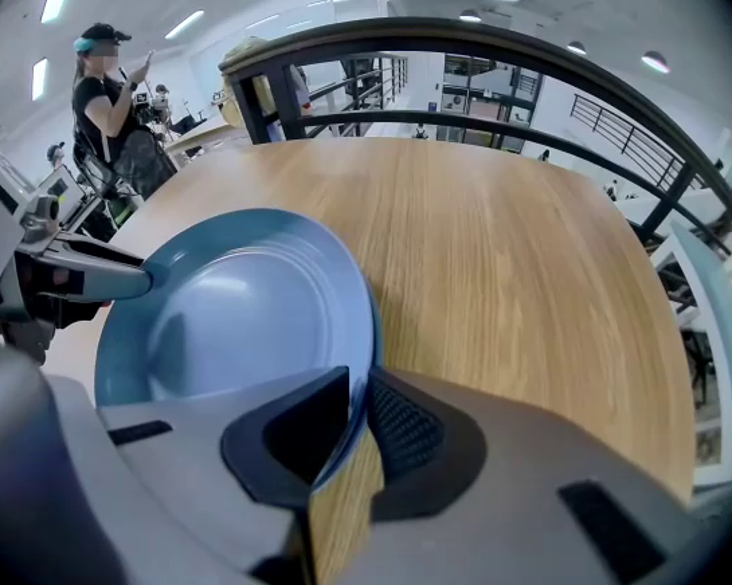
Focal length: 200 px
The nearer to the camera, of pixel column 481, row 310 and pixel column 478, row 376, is pixel column 478, row 376.
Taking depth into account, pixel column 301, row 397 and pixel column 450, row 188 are 30 cm apart.
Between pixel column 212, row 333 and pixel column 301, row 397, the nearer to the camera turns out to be pixel column 301, row 397.
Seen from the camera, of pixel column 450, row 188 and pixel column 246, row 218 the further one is pixel column 450, row 188.
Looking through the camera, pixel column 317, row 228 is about 15 cm away.
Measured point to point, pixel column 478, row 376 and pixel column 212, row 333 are 23 cm apart.
